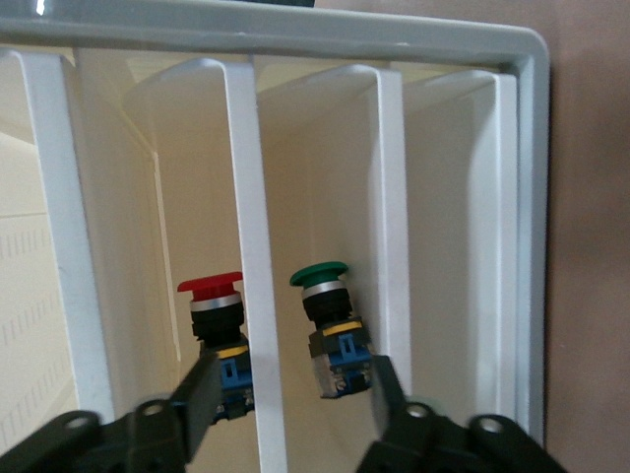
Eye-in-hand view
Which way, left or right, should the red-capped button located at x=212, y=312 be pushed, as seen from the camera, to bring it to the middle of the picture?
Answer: right
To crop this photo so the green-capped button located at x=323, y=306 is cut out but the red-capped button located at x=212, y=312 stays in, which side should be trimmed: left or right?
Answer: right
